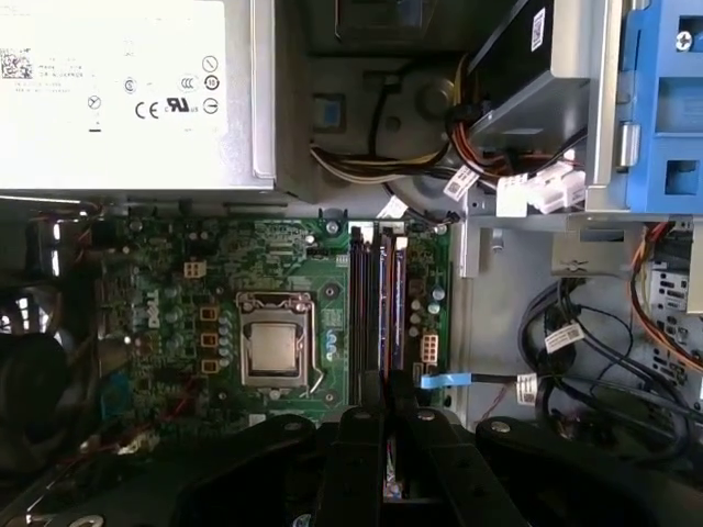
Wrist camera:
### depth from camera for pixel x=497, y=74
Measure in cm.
19.9 centimeters

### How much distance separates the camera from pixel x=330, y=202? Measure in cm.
29.8 centimeters

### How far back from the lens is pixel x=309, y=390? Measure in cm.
30.2 centimeters

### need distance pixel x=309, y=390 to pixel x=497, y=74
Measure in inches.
8.8 inches

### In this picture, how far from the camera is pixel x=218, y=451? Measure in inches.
3.8 inches

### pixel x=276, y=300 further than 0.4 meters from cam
Nope

